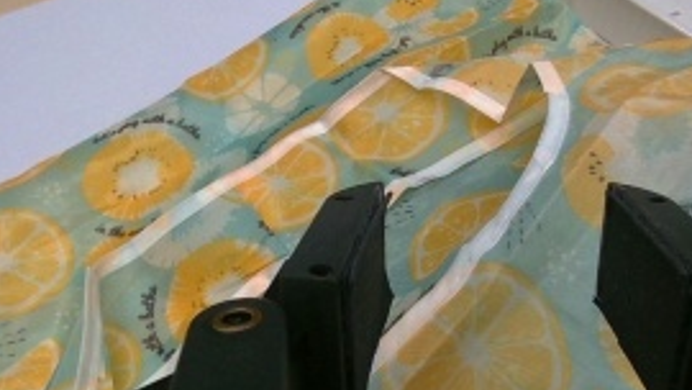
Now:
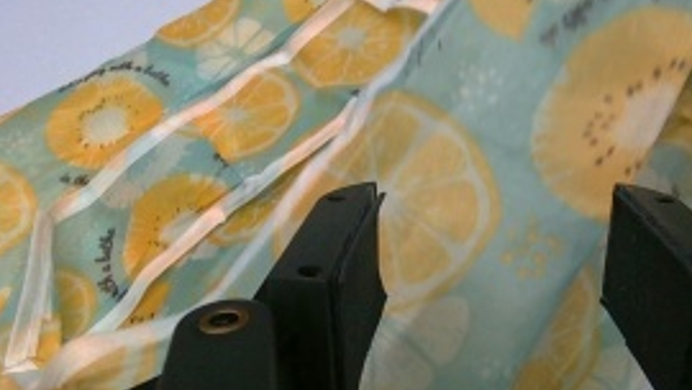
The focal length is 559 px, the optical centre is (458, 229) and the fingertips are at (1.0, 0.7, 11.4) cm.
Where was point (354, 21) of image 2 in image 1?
[390, 97]
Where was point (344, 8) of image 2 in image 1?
[380, 84]
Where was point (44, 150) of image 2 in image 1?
[81, 200]
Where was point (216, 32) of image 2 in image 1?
[244, 86]
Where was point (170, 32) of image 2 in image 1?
[199, 85]
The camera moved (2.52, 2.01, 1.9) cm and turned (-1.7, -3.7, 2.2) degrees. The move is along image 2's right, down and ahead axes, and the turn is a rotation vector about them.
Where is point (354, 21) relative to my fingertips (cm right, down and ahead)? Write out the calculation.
In image 1: (390, 97)
Lens distortion: small
With the camera's turn undone = (390, 97) rotated by (1.7, 3.7, -2.2) degrees = (421, 82)
Disparity in x = 421 - 354 = 67 px
Pixels from centre = 421 - 458 = -37 px
Depth = (focal length × move right - pixels from centre × move ahead) / disparity = (559 × 2.52 - (-37) × 1.9) / 67 = (1408.68 - (-70.3)) / 67 = 1478.98 / 67 = 22.1 cm
Right of the camera = (x - centre x) × depth / focal length = (354 - 458) × 22.1 / 559 = -4.1 cm
Down from the camera = (y - centre y) × depth / focal length = (21 - 229) × 22.1 / 559 = -8.2 cm
Offset = (right, down, depth) - fingertips = (-4.1, -8.2, 22.1) - (1.0, 0.7, 11.4) = (-5.1, -8.9, 10.7) cm
Between the fingers? no
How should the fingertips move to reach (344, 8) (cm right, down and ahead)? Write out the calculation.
In image 1: (380, 84)
Lens distortion: small
With the camera's turn undone = (380, 84) rotated by (1.7, 3.7, -2.2) degrees = (410, 70)
Disparity in x = 410 - 344 = 66 px
Pixels from centre = 410 - 458 = -48 px
Depth = (focal length × move right - pixels from centre × move ahead) / disparity = (559 × 2.52 - (-48) × 1.9) / 66 = (1408.68 - (-91.2)) / 66 = 1499.88 / 66 = 22.7 cm
Right of the camera = (x - centre x) × depth / focal length = (344 - 458) × 22.7 / 559 = -4.6 cm
Down from the camera = (y - centre y) × depth / focal length = (8 - 229) × 22.7 / 559 = -9.0 cm
Offset = (right, down, depth) - fingertips = (-4.6, -9.0, 22.7) - (1.0, 0.7, 11.4) = (-5.6, -9.7, 11.3) cm
Between the fingers? no
